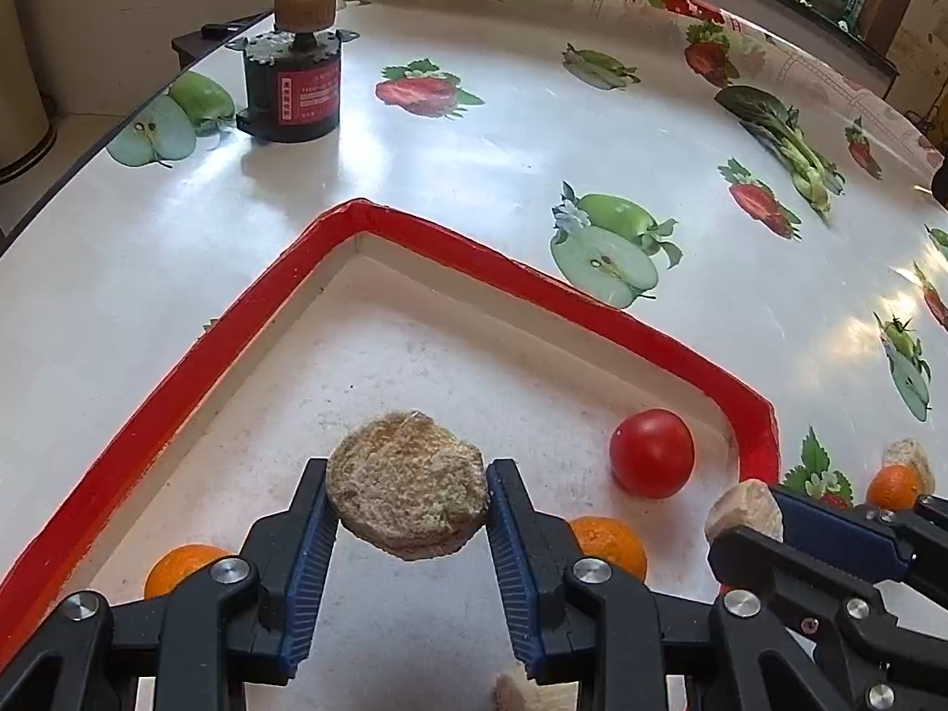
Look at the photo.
Input: In this picture, how far from the camera is the tan round chunk @ 404,484?
[1] 20.9 cm
[2] 41.8 cm
[3] 10.5 cm
Output: 3
Input: In this picture, how far from the camera is the tomato?
[1] 15.9 cm
[2] 8.7 cm
Output: 1
Input: Any idea how wide the tan round chunk @ 404,484 is?
[1] 5.9 cm
[2] 3.5 cm
Output: 2
